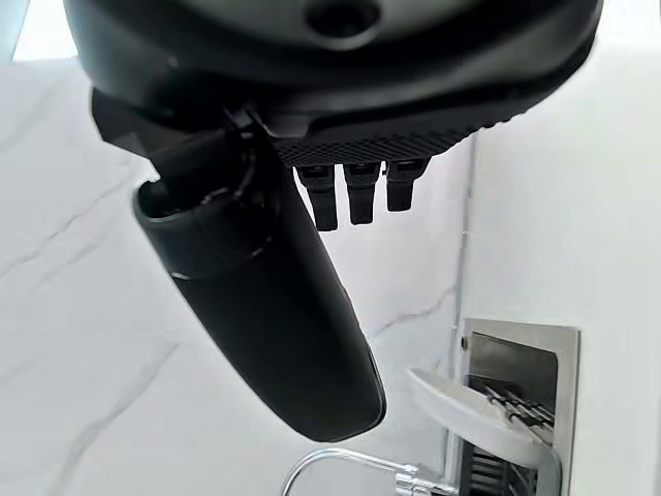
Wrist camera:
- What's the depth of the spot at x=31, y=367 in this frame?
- Approximately 56.7 centimetres
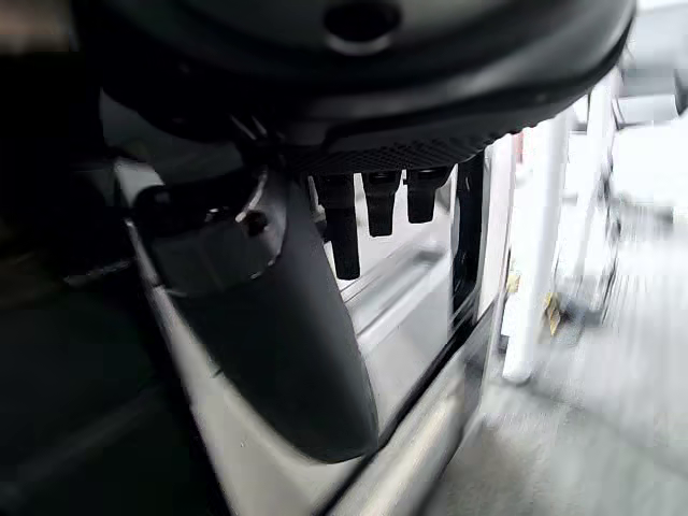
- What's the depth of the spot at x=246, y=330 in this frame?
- Approximately 7.5 centimetres
